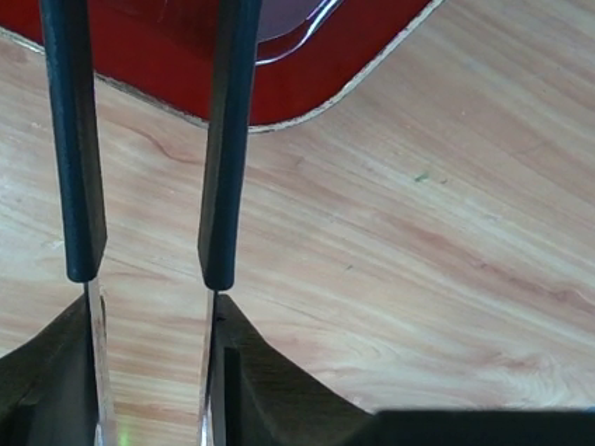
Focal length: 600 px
Between point (571, 209) and point (84, 414), the one that lies farther from the camera is point (571, 209).
Point (278, 53) appears at a camera distance of 0.166 metres.
In camera coordinates, point (533, 7) has a depth of 0.178 metres.
In this photo, of point (195, 16) and point (59, 281), the more distant one is point (59, 281).
The range from the camera to point (389, 244) is 0.253 metres.
The estimated distance from point (59, 281) to point (84, 414) is 0.145 metres.
